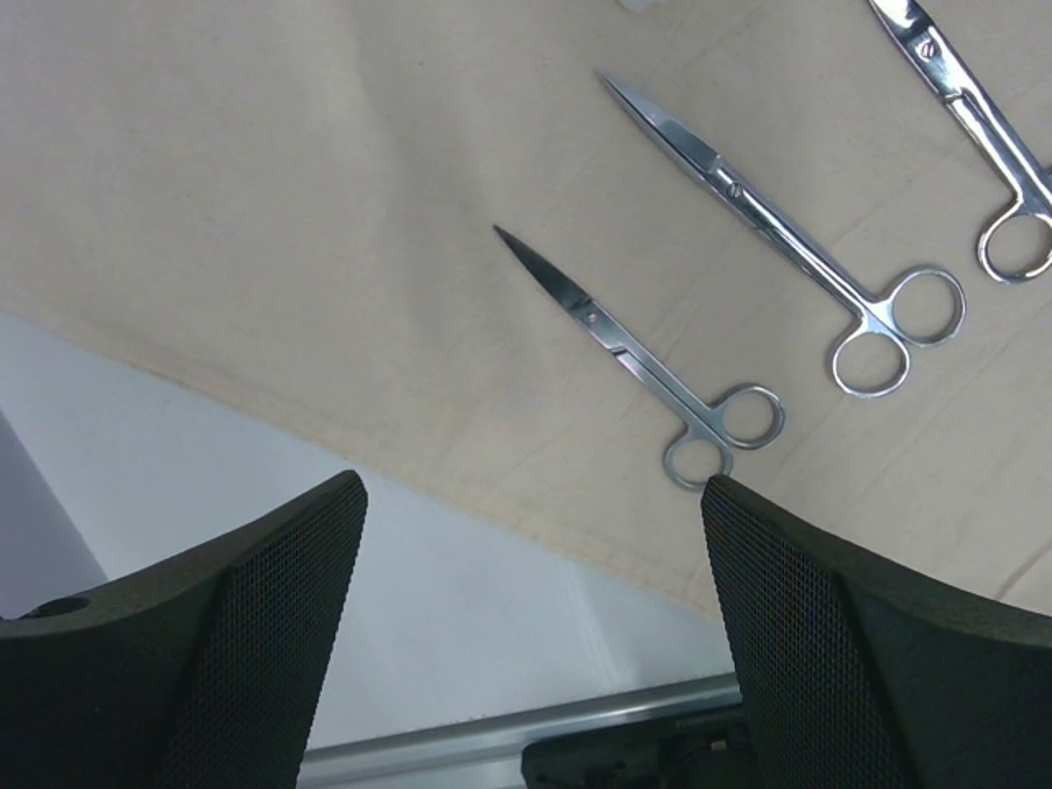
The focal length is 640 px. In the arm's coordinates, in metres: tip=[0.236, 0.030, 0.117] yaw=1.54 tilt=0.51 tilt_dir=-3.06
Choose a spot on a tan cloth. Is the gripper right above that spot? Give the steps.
Tan cloth: pixel (253, 193)
Going straight down, the gripper lands at: (551, 357)
Error right in the image ≈ -0.106 m
Error up in the image ≈ 0.060 m
Image right, in the arm's axes = (cos(yaw), sin(yaw)) = (cos(1.54), sin(1.54)) = (0.031, 1.000)
Image up, in the arm's axes = (-sin(yaw), cos(yaw)) = (-1.000, 0.031)
Move = error right × image right + error up × image up = -0.106 × (0.031, 1.000) + 0.060 × (-1.000, 0.031) = (-0.063, -0.104) m
Goal = tip + move = (0.236, 0.030) + (-0.063, -0.104) = (0.173, -0.074) m
Distance to move = √((-0.063)² + (-0.104)²) = 0.122 m
Lined up (within 0.02 m)? 0.122 ≥ 0.02, so no
